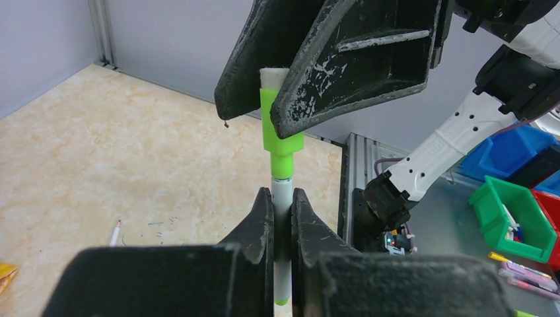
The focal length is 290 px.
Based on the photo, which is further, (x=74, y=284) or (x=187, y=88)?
(x=187, y=88)

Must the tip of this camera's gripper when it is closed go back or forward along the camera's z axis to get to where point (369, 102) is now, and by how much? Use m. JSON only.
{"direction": "back", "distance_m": 0.032}

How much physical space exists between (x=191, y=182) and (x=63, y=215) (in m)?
0.21

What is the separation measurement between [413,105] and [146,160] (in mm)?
653

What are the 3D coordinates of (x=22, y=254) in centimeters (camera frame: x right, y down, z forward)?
(-38.1, 14.0, 41.1)

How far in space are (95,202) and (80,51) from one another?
1.506ft

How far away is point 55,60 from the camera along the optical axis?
657 mm

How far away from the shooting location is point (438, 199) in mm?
730

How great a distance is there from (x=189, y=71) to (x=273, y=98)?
786 mm

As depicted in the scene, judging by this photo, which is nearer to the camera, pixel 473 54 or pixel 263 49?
pixel 263 49

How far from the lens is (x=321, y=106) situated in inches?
4.12

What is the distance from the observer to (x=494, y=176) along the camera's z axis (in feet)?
2.57

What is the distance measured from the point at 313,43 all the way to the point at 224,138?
614mm

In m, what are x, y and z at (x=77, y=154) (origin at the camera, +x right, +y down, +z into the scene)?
(-0.403, -0.008, 0.550)

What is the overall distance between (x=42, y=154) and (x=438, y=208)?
866 millimetres

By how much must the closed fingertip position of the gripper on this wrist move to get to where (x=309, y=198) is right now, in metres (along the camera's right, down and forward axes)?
(0.054, 0.068, 0.478)

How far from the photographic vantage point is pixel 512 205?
73.0cm

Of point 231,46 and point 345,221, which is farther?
point 231,46

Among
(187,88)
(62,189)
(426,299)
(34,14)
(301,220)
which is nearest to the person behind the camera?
(426,299)

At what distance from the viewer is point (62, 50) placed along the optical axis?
668 mm

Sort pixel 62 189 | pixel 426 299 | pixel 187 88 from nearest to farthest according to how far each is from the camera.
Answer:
pixel 426 299
pixel 62 189
pixel 187 88

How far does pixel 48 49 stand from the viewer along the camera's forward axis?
2.068 feet

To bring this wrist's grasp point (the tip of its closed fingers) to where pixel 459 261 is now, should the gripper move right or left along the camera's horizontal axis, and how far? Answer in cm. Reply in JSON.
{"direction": "right", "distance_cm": 2.1}

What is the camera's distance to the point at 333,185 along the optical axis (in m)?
0.68

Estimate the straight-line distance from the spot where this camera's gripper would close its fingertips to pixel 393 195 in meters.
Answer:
0.40

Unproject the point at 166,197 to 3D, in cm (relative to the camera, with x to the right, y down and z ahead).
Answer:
(-22.3, 7.4, 53.6)

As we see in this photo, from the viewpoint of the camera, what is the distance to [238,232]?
0.09 metres
